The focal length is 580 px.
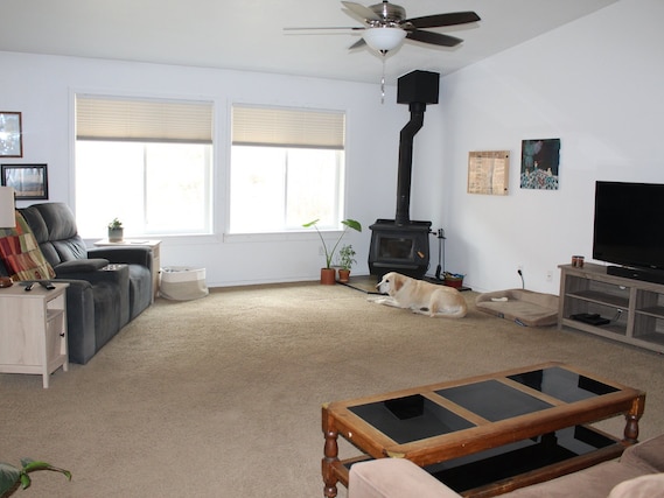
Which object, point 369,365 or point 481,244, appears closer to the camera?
point 369,365

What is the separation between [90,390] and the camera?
11.6ft

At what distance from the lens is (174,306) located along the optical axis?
572 centimetres

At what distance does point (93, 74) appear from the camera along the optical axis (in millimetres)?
5975

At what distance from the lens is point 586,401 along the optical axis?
2635mm

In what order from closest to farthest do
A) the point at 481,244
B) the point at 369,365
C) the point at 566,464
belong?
the point at 566,464 → the point at 369,365 → the point at 481,244

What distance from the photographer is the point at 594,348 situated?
473 cm

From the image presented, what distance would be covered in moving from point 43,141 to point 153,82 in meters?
1.29

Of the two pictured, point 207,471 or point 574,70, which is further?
point 574,70

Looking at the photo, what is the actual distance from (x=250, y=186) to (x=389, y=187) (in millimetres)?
1874

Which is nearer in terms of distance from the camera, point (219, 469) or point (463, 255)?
point (219, 469)

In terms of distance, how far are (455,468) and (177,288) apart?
4.05 m

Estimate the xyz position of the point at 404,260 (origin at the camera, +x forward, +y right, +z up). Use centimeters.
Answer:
(690, 86, -14)

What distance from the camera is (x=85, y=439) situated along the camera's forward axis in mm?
2913

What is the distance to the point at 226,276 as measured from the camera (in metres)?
6.82

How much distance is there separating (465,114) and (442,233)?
1467 mm

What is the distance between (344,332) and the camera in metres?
4.95

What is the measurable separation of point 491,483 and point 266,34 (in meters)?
4.60

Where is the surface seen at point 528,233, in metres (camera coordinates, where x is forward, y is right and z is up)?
(6.09, 2.04, 0.16)

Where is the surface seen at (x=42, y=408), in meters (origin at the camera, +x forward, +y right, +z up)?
(3.25, -1.64, -0.91)

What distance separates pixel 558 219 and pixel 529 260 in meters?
0.58

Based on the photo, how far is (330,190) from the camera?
295 inches

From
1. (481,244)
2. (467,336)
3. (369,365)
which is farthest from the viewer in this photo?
(481,244)
